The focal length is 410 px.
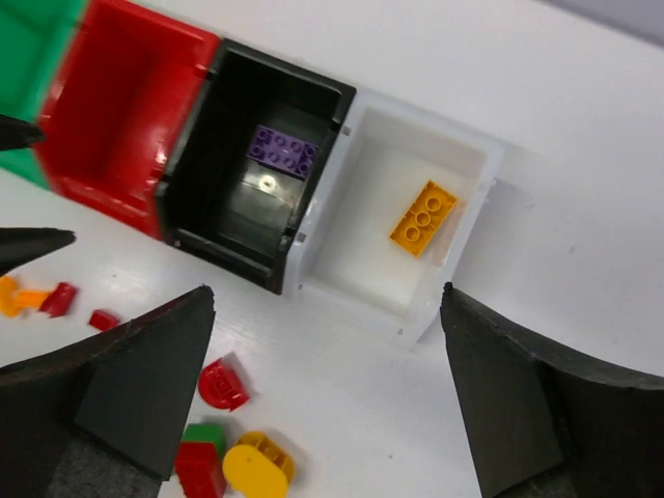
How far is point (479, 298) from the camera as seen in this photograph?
14.79 inches

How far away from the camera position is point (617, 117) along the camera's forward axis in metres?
0.373

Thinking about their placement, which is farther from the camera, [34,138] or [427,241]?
[427,241]

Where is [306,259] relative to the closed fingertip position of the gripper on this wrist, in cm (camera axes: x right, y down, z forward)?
(-2.3, -0.8, 19.3)

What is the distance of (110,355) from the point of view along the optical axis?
8.6 cm

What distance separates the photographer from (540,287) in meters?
0.371

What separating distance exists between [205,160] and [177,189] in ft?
0.132

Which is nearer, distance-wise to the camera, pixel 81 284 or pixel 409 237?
pixel 409 237

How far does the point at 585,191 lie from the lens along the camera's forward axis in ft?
1.221

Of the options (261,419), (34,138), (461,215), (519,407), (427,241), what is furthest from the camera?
(261,419)

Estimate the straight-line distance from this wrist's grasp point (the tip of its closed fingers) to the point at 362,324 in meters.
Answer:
0.209

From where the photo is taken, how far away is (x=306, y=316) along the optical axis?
389 millimetres

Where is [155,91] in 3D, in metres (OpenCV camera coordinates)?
(-0.188, -0.158, 0.411)

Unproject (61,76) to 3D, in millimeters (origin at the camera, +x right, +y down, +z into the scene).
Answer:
(-235, -144, 339)

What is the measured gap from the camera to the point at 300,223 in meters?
0.316

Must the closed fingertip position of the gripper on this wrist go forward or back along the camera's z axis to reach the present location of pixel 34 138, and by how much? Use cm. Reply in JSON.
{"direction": "forward", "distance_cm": 5.1}

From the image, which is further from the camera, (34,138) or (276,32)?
(276,32)

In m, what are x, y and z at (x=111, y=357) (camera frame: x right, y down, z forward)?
(-0.049, 0.023, 0.086)

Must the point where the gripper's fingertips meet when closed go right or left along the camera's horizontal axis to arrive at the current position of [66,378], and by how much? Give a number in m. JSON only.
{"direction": "left", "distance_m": 0.044}

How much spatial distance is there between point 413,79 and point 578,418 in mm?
380

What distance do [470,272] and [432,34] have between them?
23.2 cm

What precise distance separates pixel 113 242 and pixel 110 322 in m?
0.080

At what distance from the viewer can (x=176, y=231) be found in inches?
14.08

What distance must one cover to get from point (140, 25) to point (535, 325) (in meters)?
0.441

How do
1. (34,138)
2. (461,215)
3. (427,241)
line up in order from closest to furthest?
(34,138) → (461,215) → (427,241)

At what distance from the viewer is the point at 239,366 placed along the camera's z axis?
0.392 m

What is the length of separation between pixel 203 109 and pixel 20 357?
32.3 centimetres
